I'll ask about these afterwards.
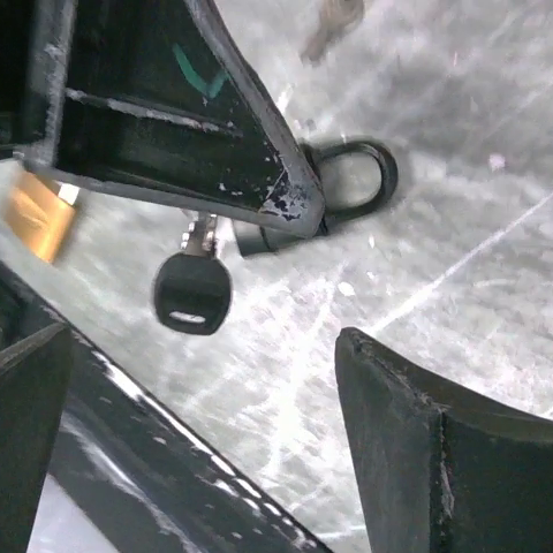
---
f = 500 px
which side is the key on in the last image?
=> Left
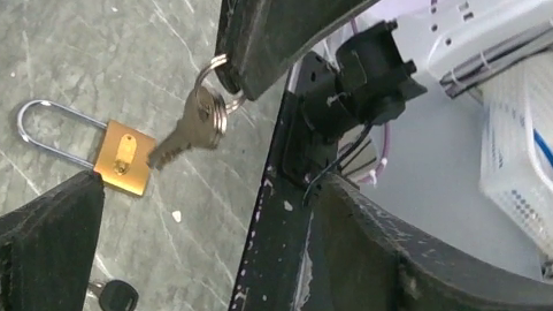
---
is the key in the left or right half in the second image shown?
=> Left
